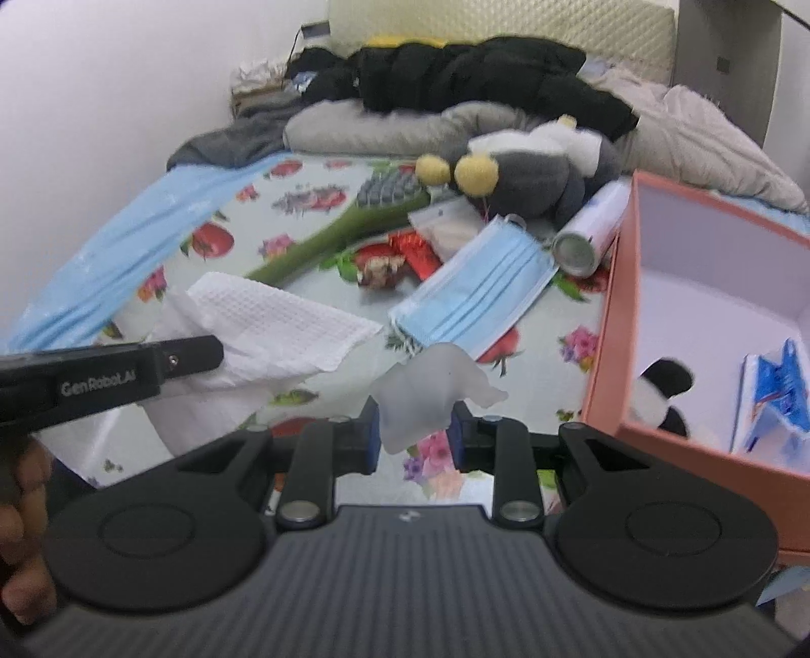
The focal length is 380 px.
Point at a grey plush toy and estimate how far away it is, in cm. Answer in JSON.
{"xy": [544, 172], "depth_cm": 41.0}
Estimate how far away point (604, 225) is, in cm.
39.0
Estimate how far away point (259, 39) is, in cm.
153.0
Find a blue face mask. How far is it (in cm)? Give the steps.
Pixel: (482, 291)
Edge pixels: (447, 261), (508, 330)
Size in pixels = sqrt((508 - 447)**2 + (330 - 261)**2) = 92 px
Physical size ~ 9.6 cm
Distance = focal length * physical size / size in pixels = 380 * 9.6 / 92 = 39.7 cm
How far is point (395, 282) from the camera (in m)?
0.40
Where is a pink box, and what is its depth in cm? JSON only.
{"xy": [710, 284], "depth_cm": 36.4}
